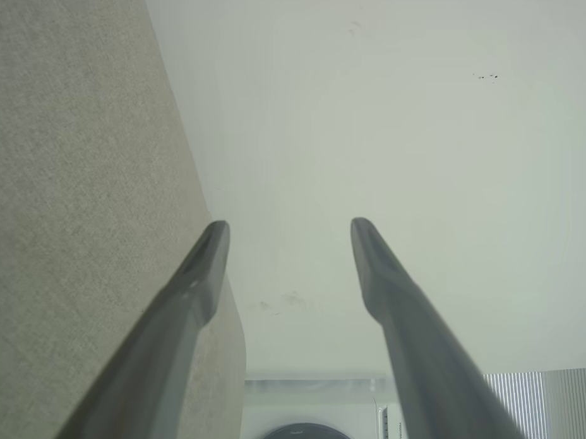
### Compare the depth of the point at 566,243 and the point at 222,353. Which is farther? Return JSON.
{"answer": "point at 566,243"}

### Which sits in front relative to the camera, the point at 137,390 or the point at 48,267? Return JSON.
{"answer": "point at 137,390"}

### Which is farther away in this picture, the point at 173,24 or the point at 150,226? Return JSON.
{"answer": "point at 173,24"}

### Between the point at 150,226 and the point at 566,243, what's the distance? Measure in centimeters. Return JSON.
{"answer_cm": 100.9}

